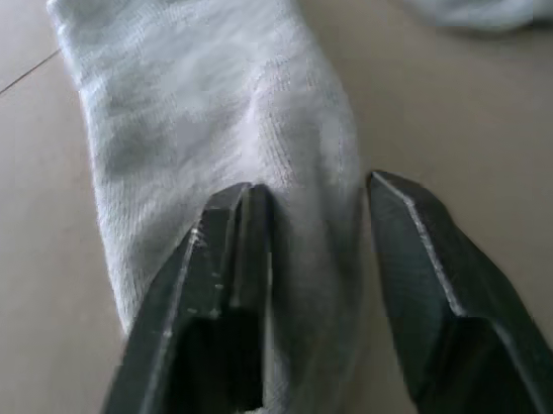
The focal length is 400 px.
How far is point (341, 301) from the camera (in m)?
0.088
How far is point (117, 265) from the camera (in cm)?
10.0
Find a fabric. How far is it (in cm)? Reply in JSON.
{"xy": [209, 90], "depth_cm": 13.3}
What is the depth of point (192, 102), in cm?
13.0
